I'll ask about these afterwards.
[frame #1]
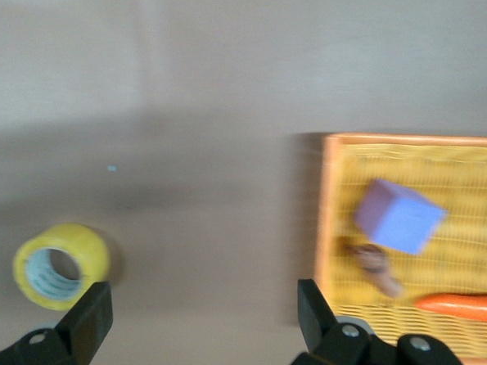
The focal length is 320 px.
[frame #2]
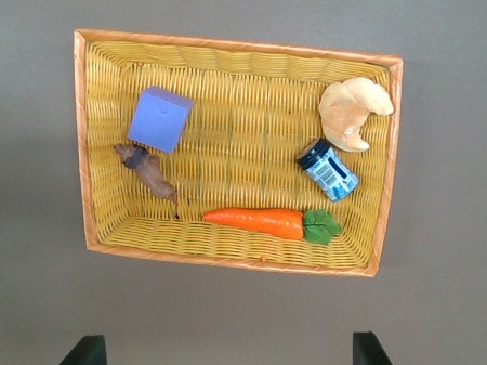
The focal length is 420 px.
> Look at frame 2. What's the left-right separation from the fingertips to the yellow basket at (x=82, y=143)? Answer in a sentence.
It's 8.0 in to the left.
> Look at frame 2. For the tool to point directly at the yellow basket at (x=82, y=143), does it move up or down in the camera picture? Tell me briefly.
Up.
